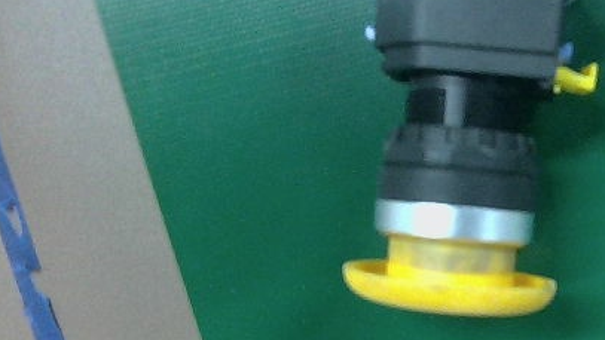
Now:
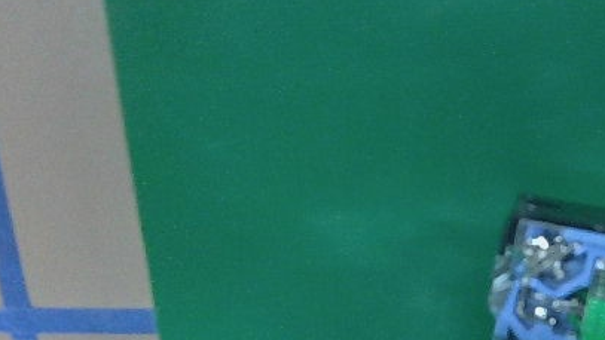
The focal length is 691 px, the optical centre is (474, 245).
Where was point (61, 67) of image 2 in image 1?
[120, 246]
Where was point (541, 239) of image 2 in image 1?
moved
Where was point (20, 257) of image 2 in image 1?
out of view
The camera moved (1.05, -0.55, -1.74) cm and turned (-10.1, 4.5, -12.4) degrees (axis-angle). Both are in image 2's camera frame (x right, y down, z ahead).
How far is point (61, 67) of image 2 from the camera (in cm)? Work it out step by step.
In image 1: (120, 246)
Lens distortion: small
With the camera's turn undone = (120, 246) rotated by (10.1, -4.5, 12.4) degrees = (61, 33)
Parallax in y = 33 - 67 = -34 px
Pixels from centre = 33 - 245 = -212 px
Depth = (focal length · move down - pixels from centre · move ahead) / parallax = (691 · (-0.55) - (-212) · (-1.74)) / (-34) = (-380.05 - 368.88) / (-34) = -748.93 / (-34) = 22.0 cm
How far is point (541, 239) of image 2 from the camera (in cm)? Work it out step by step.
In image 1: it moved, so can't triangulate
Estimated depth ≈ 12.8 cm
